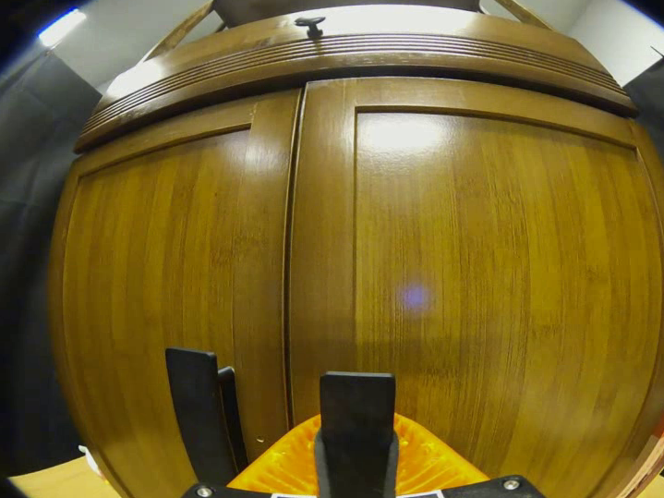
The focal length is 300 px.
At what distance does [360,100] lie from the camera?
174 millimetres

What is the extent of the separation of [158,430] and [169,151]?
0.837 ft

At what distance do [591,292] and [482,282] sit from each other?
0.253 ft

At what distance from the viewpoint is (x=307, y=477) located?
72 mm

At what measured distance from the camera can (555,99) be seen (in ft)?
0.467

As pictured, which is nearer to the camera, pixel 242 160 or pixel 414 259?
pixel 414 259

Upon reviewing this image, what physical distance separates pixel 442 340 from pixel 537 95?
20.5 cm

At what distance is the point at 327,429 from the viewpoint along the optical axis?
10.9 centimetres

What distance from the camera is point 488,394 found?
0.424 ft

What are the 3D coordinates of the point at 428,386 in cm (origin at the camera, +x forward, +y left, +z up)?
(13.8, -5.2, -8.5)

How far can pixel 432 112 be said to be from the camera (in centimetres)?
16.3

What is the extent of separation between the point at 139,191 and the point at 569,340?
32.8 centimetres

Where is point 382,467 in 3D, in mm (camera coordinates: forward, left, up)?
(76, -17, -87)

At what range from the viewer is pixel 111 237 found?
20.1 cm

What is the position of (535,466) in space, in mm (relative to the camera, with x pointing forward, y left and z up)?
(108, -136, -162)

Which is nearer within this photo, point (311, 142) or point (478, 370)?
point (478, 370)

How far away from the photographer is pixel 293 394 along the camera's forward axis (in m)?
0.149

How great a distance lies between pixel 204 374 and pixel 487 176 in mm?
199

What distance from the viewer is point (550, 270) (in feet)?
0.438

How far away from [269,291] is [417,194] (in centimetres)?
10.5

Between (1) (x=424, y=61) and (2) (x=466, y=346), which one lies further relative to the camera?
(1) (x=424, y=61)
